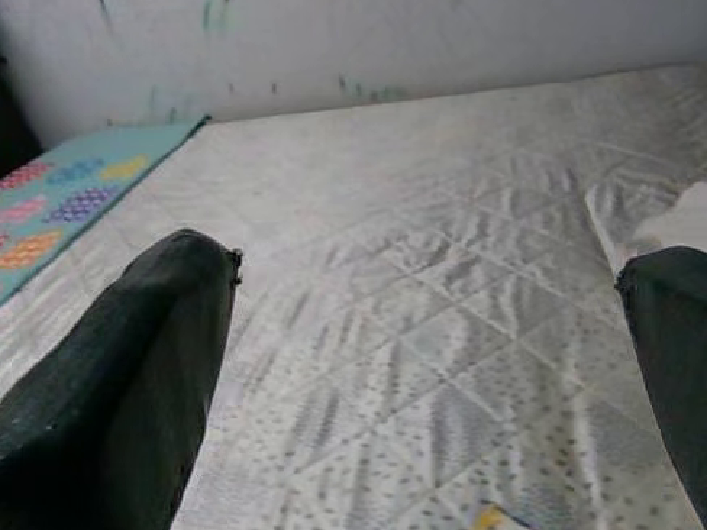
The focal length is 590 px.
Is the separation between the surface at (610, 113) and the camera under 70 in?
Yes

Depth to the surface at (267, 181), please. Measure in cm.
117.2

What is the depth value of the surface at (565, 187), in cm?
90.2

